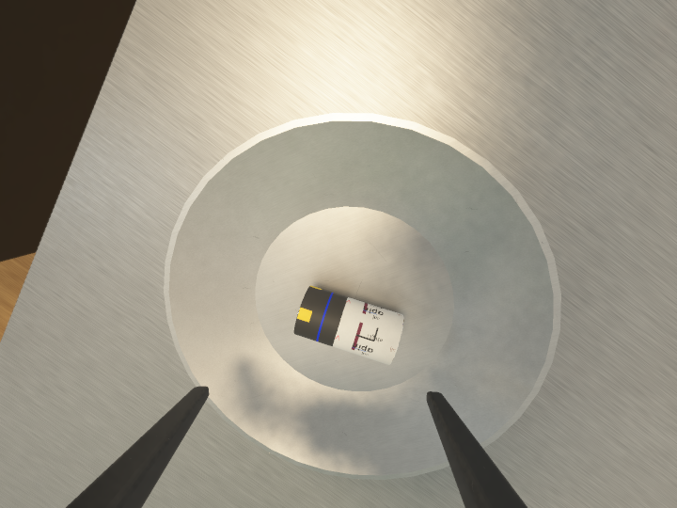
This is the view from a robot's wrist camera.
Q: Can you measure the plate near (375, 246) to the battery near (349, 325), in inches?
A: 1.6 in
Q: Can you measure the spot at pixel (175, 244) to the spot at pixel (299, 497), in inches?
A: 7.6 in
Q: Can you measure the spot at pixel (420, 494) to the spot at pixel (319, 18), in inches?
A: 10.8 in
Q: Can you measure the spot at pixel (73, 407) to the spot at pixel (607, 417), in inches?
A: 13.5 in
